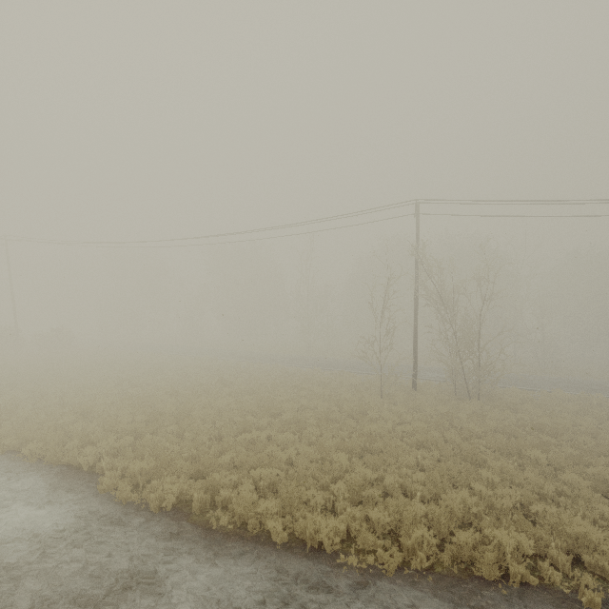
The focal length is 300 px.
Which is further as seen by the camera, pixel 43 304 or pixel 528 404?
pixel 43 304

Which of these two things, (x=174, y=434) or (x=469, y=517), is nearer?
(x=469, y=517)

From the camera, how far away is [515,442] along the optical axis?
11.8m

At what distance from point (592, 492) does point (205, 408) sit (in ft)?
45.7

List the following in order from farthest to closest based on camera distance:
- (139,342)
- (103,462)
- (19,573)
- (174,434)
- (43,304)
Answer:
(43,304), (139,342), (174,434), (103,462), (19,573)

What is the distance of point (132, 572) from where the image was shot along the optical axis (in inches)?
233

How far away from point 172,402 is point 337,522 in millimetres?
11465

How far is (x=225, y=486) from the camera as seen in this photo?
8000 millimetres

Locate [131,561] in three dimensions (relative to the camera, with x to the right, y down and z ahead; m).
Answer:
(-3.49, 5.20, 6.15)

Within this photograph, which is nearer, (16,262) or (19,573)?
(19,573)

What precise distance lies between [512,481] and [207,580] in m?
8.83

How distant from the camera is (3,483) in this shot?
8.74 metres

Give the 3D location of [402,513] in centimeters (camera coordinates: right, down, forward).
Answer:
(236, 506, 738)

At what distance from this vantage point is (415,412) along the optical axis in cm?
1516

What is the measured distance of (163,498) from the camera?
7.80 meters

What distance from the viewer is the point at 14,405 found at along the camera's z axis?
14398 millimetres

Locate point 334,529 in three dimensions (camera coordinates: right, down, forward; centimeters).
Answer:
(66, 494, 668)

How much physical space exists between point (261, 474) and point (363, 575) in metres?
4.00

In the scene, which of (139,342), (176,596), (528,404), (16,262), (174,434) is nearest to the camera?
(176,596)

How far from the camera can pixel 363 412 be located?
15.1 meters
